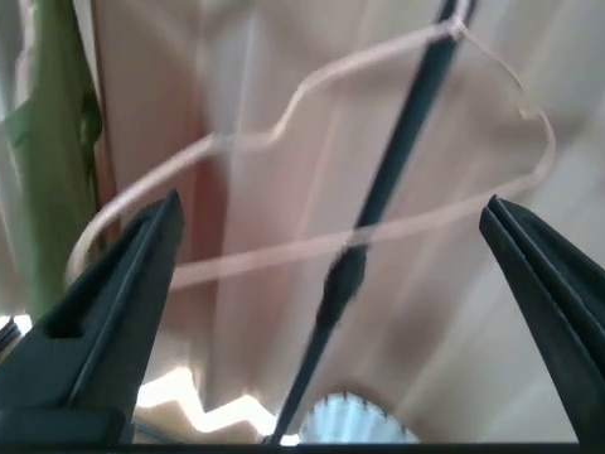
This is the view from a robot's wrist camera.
Please report the distance between the lens and the point at (236, 295).
(1) 78.7 centimeters
(2) 197.0 centimeters
(3) 124.5 centimeters
(4) 49.8 centimeters
1
Measure how much further back the point at (158, 405) is relative to the point at (522, 426).
(1) 19.6 centimeters
(2) 7.2 centimeters
(3) 4.4 centimeters
(4) 11.9 centimeters
1
which of the point at (260, 281) and the point at (332, 104) does the camera see from farther away
(1) the point at (260, 281)
(2) the point at (332, 104)
1
what is distance of the point at (587, 247) to the camera
(1) 56.4 centimeters
(2) 89.7 centimeters
1
32 centimeters — is the point at (253, 143) closer than that to the camera?
(1) Yes
(2) No
2
how far is it the point at (587, 247) to the point at (260, 281)
(1) 205.8 centimeters
(2) 410.8 centimeters
(3) 51.7 centimeters
(4) 103.1 centimeters
3
